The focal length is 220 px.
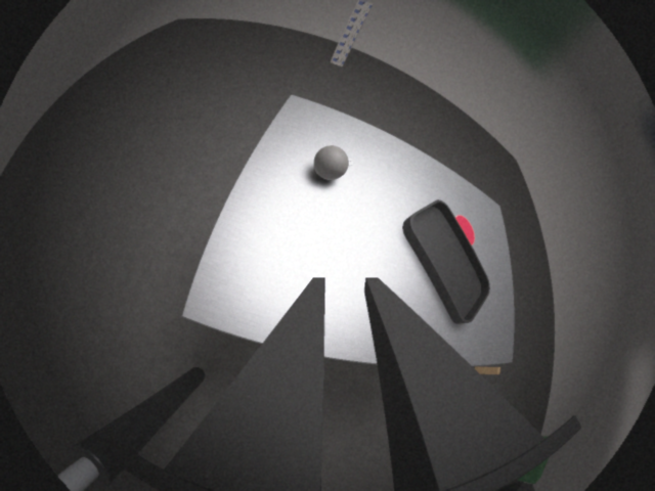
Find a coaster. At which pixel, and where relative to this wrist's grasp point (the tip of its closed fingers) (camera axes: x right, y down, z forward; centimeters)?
(467,228), offset (35.7, -6.5, 38.3)

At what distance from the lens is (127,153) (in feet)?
3.674

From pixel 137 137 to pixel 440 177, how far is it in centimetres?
210.9

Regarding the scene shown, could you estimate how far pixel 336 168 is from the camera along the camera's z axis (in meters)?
0.357

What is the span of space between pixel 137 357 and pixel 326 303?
1270mm

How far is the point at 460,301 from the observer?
410 mm

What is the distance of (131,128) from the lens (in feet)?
3.894

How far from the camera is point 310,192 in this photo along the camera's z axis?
38.3 cm

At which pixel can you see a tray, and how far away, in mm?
(448, 260), 436 mm

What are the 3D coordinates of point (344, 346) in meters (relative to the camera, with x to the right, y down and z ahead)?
(0.025, 0.152, 0.309)

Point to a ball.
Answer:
(331, 163)

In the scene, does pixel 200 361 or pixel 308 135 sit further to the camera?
pixel 200 361

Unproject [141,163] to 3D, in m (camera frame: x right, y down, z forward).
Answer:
(-1.376, -0.610, 1.147)

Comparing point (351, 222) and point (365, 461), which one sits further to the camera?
point (365, 461)

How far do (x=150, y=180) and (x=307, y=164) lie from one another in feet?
4.673

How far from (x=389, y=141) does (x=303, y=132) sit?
0.232 m

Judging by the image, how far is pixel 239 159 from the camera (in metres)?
1.416

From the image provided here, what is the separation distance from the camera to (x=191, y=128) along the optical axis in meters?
1.375

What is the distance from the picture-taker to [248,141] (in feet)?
4.888

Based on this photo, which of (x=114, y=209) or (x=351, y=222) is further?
(x=114, y=209)
